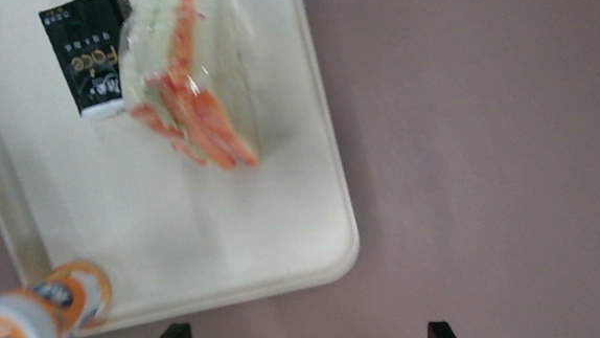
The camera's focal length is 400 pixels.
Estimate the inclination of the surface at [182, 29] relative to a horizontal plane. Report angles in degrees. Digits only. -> 44
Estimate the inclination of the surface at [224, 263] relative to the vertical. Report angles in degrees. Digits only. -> 89
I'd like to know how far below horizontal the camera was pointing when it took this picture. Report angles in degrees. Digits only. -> 81
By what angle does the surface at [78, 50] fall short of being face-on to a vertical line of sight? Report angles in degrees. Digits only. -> 3
